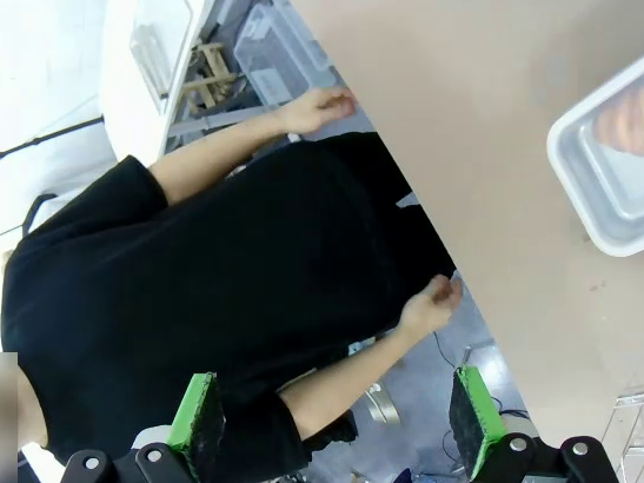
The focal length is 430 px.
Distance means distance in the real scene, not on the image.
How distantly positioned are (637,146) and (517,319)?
0.915 feet

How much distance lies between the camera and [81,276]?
1.528ft

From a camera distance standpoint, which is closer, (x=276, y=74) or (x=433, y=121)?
(x=433, y=121)

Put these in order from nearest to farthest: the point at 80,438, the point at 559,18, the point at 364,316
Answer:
the point at 559,18 → the point at 80,438 → the point at 364,316

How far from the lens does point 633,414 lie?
391mm

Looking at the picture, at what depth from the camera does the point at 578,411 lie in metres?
0.459

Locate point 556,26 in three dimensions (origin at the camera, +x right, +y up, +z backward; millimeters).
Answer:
(221, 206, -325)

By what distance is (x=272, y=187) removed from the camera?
585mm

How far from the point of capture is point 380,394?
243.0cm

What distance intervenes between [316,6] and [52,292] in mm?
518

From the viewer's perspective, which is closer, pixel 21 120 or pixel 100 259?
pixel 100 259

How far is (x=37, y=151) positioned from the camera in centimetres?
216.7

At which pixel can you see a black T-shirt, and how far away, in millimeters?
(217, 270), 522 millimeters

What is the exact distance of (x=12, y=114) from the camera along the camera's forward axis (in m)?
1.784

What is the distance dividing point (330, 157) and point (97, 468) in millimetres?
592

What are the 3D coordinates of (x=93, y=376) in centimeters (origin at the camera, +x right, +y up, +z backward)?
(-27.3, -15.8, -44.1)

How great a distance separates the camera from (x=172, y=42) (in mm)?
900

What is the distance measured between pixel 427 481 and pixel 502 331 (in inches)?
89.65
